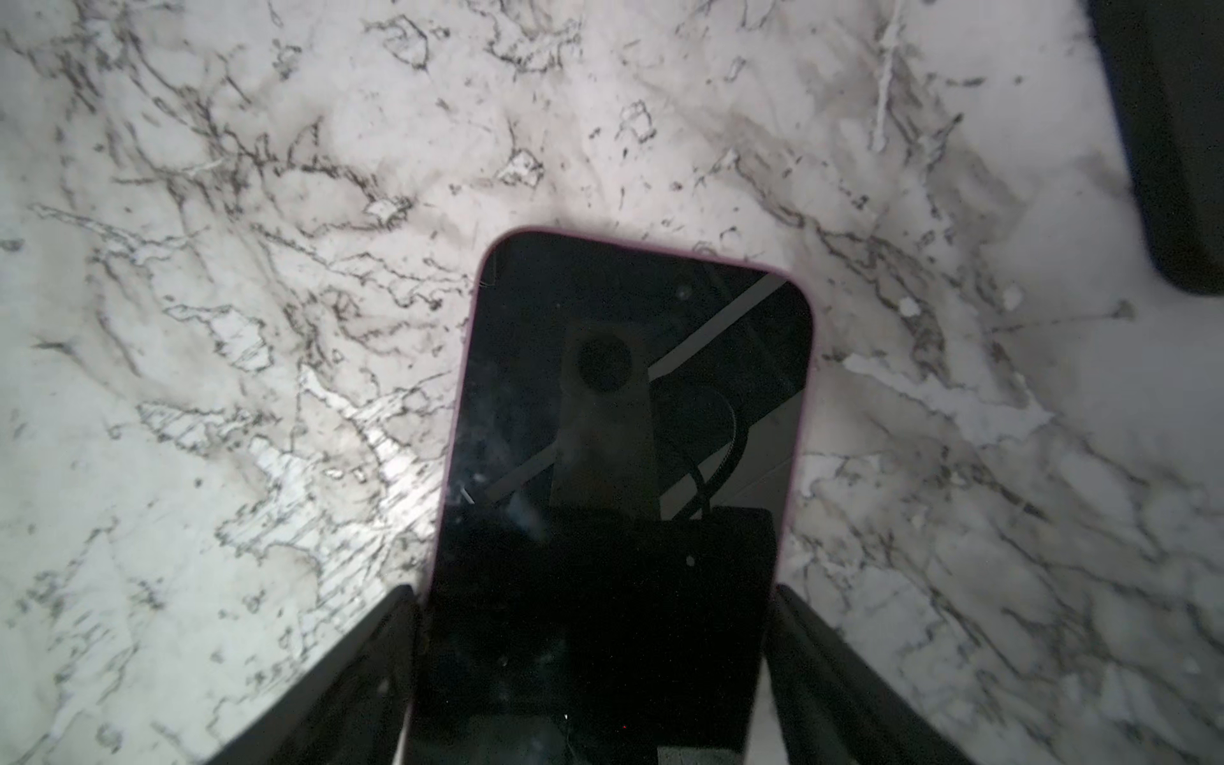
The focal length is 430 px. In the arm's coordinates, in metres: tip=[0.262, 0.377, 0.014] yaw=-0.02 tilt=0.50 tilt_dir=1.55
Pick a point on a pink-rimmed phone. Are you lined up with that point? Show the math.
Pink-rimmed phone: at (630, 397)
Where the gripper would land: (589, 612)
Error right in the image ≈ 0.009 m
Error up in the image ≈ 0.044 m
Image right, in the arm's axes = (cos(yaw), sin(yaw)) = (cos(-0.02), sin(-0.02)) = (1.000, -0.020)
Image up, in the arm's axes = (-sin(yaw), cos(yaw)) = (0.020, 1.000)
Move = error right × image right + error up × image up = 0.009 × (1.000, -0.020) + 0.044 × (0.020, 1.000) = (0.010, 0.044) m
Target = tip + move = (0.262, 0.377) + (0.010, 0.044) = (0.272, 0.421) m
Length of the move = √(0.010² + 0.044²) = 0.045 m
Lined up (within 0.02 m)? 0.045 ≥ 0.02, so no
